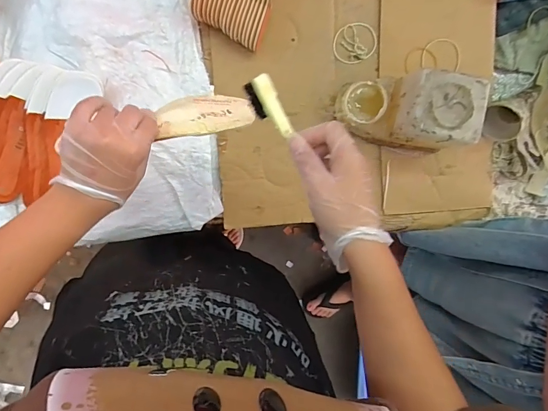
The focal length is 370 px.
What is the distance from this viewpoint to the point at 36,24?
57.2 cm

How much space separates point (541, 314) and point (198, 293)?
1.500 feet

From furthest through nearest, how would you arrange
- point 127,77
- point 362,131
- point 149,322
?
point 362,131 > point 127,77 > point 149,322

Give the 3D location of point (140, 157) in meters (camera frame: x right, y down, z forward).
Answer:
(-0.134, -0.047, 0.363)

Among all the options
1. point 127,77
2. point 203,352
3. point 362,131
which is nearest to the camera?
point 203,352

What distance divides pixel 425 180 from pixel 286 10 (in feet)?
1.299

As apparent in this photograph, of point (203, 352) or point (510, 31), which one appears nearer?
point (203, 352)

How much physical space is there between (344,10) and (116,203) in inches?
20.43

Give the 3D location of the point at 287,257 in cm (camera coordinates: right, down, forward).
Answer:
(5.0, 20.3, 144.6)

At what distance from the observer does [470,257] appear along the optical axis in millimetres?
653

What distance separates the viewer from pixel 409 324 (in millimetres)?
349

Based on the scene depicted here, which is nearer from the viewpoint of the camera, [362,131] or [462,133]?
[462,133]

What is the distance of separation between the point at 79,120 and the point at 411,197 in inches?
22.62

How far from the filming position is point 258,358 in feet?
1.081

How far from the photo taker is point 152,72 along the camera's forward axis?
1.953 ft

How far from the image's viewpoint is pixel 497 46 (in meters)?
0.726

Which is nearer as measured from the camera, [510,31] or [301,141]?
[301,141]

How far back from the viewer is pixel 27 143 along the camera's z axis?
0.566 m

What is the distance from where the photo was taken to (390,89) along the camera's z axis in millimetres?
648

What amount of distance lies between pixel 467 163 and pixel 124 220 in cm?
63.3

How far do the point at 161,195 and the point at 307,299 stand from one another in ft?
3.127

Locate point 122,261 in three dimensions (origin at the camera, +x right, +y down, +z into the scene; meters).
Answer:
(-0.249, 0.092, 0.593)

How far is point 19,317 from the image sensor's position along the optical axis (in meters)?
1.334
